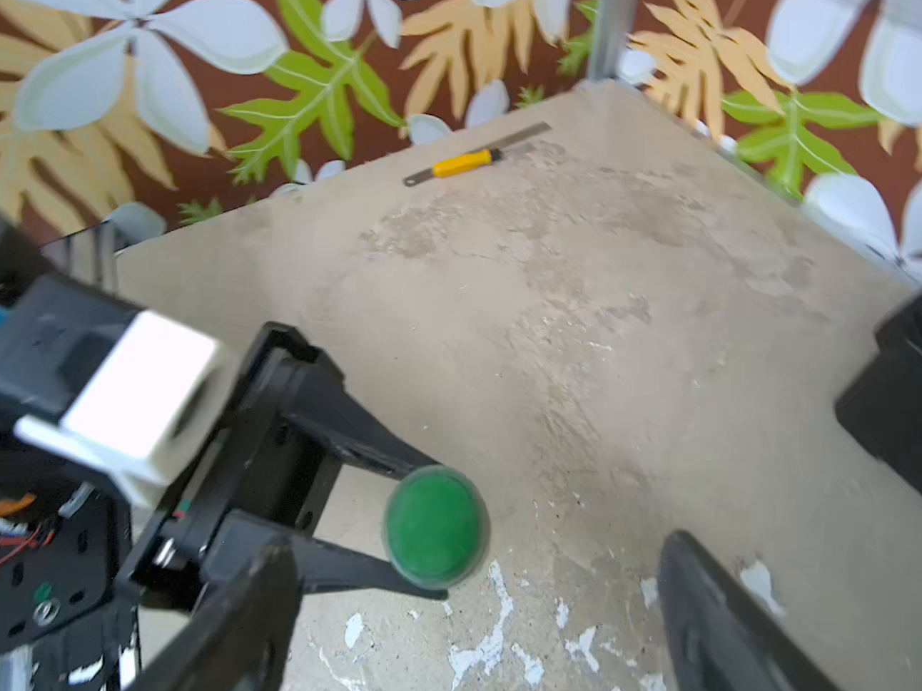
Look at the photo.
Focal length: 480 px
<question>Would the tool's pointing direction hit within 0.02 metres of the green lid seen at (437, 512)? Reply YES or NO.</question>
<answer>NO</answer>
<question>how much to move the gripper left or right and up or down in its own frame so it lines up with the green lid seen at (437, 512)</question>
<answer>1.3 centimetres to the left, 3.9 centimetres down</answer>
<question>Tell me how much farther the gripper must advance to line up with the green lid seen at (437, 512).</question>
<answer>4.3 centimetres</answer>
